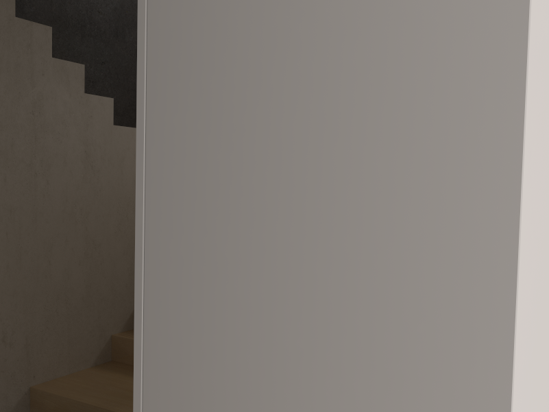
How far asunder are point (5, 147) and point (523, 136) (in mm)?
3310

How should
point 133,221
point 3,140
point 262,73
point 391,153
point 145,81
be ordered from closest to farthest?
1. point 391,153
2. point 262,73
3. point 145,81
4. point 3,140
5. point 133,221

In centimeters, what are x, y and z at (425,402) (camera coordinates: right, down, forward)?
(19, 25, 76)

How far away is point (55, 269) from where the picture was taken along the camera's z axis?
378 centimetres

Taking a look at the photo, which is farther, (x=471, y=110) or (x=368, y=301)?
(x=368, y=301)

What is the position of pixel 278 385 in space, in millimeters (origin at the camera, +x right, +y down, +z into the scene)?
(6, 258, 870)

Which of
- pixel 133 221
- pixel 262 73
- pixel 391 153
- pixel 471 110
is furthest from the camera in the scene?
pixel 133 221

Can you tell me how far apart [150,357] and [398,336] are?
0.43 metres

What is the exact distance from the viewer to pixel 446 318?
0.74 metres

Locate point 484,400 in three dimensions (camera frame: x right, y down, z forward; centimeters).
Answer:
(25, 23, 72)

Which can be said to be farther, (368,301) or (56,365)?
(56,365)

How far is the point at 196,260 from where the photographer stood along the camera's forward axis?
94 centimetres

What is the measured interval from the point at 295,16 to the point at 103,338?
370 centimetres

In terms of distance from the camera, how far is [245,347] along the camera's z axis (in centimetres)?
90

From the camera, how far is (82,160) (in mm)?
3930

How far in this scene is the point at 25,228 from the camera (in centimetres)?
359

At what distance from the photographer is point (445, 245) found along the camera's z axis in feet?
2.43

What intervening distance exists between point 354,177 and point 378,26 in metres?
0.20

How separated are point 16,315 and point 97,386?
2.09 ft

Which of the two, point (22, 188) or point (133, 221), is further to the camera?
point (133, 221)

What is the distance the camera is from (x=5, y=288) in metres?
3.49

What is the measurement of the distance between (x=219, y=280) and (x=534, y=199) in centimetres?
46

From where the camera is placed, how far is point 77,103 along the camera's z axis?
12.7 feet
